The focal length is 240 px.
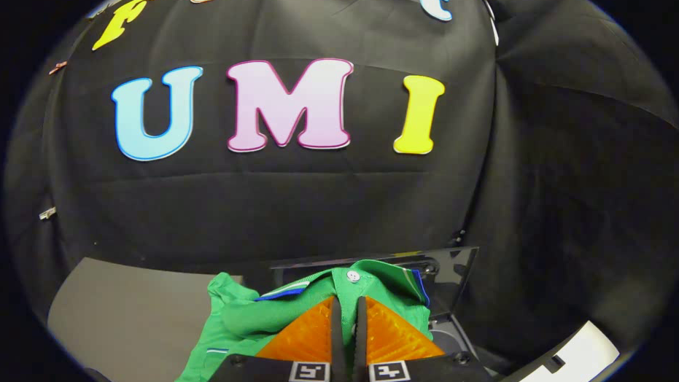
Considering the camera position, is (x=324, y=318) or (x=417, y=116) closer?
(x=324, y=318)

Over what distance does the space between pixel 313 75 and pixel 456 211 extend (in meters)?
0.785

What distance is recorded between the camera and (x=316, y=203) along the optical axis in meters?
0.762

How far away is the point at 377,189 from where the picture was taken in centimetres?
78.6

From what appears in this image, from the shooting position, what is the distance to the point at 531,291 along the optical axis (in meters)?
0.598

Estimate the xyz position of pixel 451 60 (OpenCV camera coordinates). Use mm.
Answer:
(373, -526, 639)

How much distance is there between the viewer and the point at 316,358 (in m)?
0.072

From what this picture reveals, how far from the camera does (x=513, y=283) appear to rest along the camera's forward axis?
68.4 centimetres

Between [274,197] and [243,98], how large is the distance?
1.168 feet

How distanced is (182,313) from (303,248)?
19.52 inches

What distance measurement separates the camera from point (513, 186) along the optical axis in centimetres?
71.9

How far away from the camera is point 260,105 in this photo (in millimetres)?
606

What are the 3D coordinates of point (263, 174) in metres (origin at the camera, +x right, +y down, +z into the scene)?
(-0.227, -0.058, 0.690)

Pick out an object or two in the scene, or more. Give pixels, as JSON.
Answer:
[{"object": "white bar", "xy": [566, 368]}, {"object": "green shirt", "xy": [245, 324]}, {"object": "grey table", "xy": [121, 310]}]

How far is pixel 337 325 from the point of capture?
10.0 cm

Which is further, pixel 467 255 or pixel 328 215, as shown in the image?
pixel 328 215

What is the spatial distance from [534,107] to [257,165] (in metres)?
0.961

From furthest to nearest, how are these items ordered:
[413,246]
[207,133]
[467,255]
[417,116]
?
[413,246] → [417,116] → [207,133] → [467,255]
